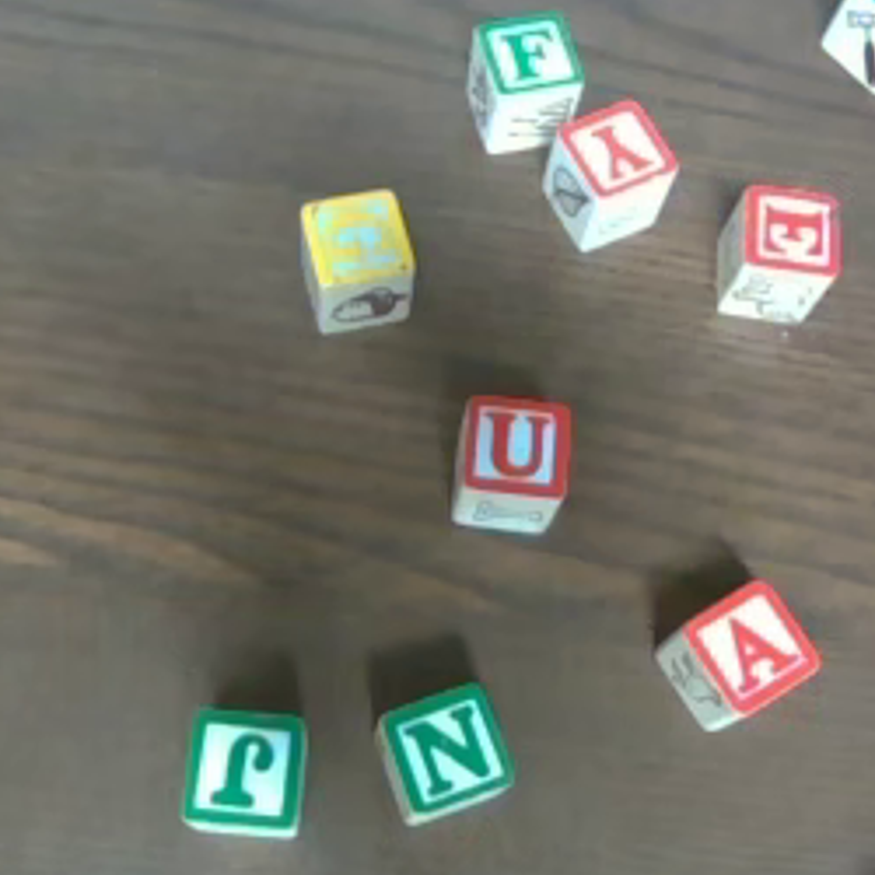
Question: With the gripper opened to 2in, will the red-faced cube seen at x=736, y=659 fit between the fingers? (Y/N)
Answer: Y

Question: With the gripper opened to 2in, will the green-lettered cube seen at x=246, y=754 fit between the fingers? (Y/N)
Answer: Y

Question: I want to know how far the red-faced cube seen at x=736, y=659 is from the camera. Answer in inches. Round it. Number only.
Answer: 12

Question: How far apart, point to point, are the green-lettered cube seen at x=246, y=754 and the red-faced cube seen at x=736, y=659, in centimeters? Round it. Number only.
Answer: 14

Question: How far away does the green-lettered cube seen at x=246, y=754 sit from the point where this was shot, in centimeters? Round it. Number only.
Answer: 30

